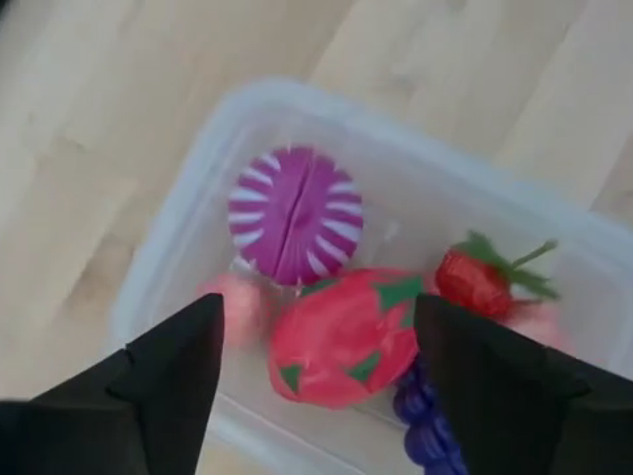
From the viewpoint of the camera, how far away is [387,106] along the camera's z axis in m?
0.205

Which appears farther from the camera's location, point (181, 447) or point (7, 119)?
point (7, 119)

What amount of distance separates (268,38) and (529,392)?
0.638ft

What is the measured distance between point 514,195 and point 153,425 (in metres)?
0.185

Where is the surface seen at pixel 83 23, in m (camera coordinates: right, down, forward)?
(-0.120, -0.110, 0.210)

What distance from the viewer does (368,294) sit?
148 millimetres

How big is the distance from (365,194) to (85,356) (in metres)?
0.154

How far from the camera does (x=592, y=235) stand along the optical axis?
198mm

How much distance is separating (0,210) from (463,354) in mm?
224

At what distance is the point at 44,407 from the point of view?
1.47 inches

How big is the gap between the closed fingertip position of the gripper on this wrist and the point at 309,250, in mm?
50

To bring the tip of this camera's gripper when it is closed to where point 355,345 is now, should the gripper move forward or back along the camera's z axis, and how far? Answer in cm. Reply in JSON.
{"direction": "forward", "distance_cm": 3.3}

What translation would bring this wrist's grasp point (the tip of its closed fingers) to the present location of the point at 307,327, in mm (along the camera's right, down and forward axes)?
(-5, 11, 38)

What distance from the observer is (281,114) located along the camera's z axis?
6.06 inches

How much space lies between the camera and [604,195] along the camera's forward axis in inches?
7.85

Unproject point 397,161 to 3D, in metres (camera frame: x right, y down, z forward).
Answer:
(0.036, -0.034, 0.195)

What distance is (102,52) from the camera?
209 millimetres

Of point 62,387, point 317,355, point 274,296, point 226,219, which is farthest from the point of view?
point 226,219

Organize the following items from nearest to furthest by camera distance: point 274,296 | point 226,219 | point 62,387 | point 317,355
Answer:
point 62,387 < point 317,355 < point 274,296 < point 226,219

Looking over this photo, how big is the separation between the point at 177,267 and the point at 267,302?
0.175 ft

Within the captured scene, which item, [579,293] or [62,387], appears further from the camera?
[579,293]

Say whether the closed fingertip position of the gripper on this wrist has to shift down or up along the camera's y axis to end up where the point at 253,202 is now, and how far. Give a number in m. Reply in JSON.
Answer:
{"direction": "up", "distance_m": 0.033}

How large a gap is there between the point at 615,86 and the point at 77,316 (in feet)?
0.897

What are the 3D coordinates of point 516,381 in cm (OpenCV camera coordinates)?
(3.2, 2.3, 7.0)

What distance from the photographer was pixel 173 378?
0.068m

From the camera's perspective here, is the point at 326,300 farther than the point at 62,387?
Yes

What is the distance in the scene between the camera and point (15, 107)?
20.7 centimetres
